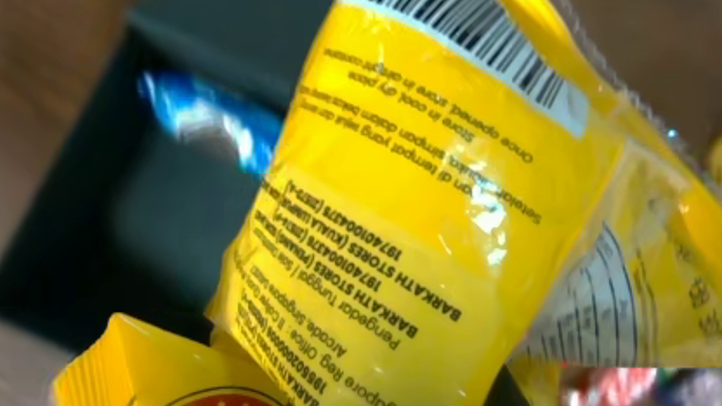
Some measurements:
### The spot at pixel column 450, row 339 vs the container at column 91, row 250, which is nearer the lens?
the spot at pixel column 450, row 339

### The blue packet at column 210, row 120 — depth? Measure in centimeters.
34.9 cm

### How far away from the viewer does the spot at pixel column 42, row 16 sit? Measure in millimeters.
413 mm

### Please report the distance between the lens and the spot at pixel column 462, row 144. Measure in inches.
2.6 in

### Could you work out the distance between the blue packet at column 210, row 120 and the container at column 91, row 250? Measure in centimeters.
13.1 cm

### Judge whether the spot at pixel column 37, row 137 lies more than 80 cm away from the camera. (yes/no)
no

